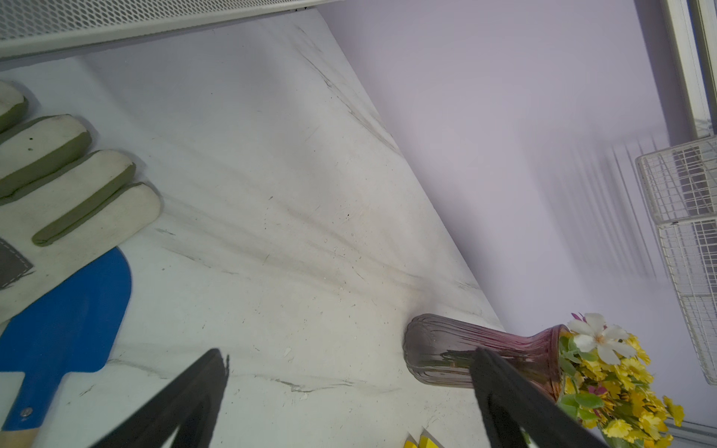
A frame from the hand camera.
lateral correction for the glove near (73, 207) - 9.1 in to the left.
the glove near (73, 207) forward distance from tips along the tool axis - 5.0 in.
